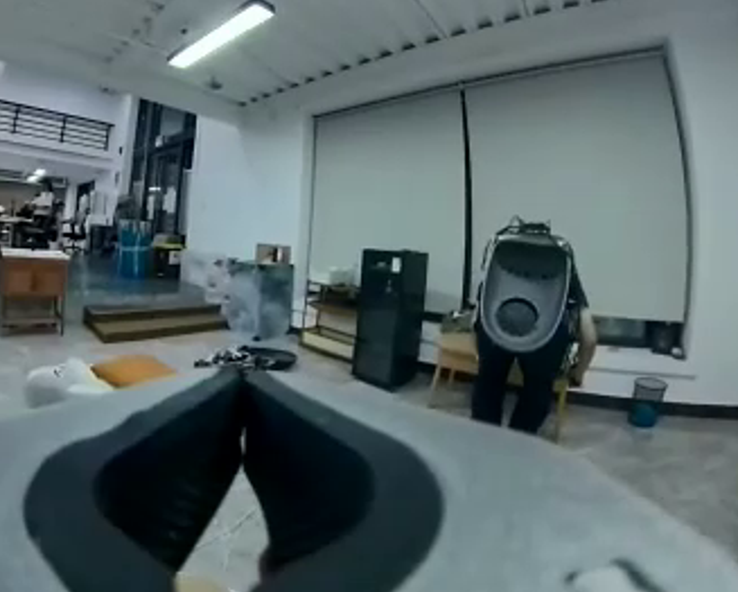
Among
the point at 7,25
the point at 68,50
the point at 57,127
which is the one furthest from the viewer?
the point at 57,127

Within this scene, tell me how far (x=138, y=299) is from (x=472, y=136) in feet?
13.37

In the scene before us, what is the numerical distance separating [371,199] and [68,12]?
3.59 metres

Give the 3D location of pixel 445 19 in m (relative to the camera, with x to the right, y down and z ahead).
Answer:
(0.862, -2.265, 2.452)

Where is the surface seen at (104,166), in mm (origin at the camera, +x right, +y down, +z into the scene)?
(-6790, -3191, 6546)

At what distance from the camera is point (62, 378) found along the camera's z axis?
1.13 metres

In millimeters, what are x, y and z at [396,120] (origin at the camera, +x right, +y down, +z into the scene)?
(387, -1823, 3447)

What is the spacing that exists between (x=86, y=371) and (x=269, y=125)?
3879 millimetres

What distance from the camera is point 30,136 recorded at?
4720mm

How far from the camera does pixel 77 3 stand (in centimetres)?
132.5

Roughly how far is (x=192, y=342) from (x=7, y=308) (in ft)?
6.38

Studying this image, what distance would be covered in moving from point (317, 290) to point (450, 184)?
189.6cm

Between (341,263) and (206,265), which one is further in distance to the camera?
(206,265)

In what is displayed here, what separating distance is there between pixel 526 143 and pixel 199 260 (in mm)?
4436

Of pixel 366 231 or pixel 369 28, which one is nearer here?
pixel 369 28

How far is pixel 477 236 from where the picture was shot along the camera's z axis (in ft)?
10.68

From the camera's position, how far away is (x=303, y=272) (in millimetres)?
4142

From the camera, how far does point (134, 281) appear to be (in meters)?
4.32

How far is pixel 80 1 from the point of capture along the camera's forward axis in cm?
131.1

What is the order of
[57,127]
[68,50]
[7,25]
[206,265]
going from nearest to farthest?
[7,25] < [68,50] < [206,265] < [57,127]

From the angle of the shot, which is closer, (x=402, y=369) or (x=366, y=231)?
(x=402, y=369)

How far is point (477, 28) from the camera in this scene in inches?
102.58

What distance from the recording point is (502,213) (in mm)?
3123
